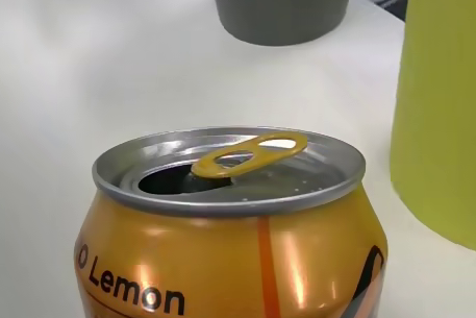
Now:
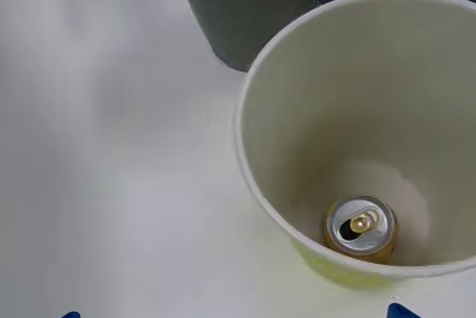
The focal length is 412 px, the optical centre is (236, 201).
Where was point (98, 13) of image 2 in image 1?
[89, 21]
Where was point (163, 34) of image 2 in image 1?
[172, 31]
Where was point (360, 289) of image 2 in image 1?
out of view
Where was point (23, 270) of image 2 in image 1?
out of view
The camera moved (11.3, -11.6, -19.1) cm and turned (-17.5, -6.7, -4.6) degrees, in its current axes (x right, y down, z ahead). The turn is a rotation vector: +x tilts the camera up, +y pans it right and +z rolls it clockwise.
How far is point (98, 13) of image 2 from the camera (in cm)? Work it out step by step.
Same point in image 1: (89, 21)
Lens distortion: small
Corrected for the turn = (89, 21) rotated by (17.5, 6.7, 4.6) degrees = (139, -160)
Shift in y = -160 − 13 = -173 px
Pixels from centre = -160 − 201 = -361 px
Depth = (focal length × move down − pixels from centre × move ahead) / shift = (412 × (-11.6) − (-361) × (-19.1)) / (-173) = (-4779.2 − 6895.1) / (-173) = -11674.3 / (-173) = 67.5 cm
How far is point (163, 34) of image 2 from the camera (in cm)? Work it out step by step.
Same point in image 1: (172, 31)
Lens distortion: small
Corrected for the turn = (172, 31) rotated by (17.5, 6.7, 4.6) degrees = (235, -145)
Shift in y = -145 − 34 = -179 px
Pixels from centre = -145 − 201 = -346 px
Depth = (focal length × move down − pixels from centre × move ahead) / shift = (412 × (-11.6) − (-346) × (-19.1)) / (-179) = (-4779.2 − 6608.6) / (-179) = -11387.8 / (-179) = 63.6 cm
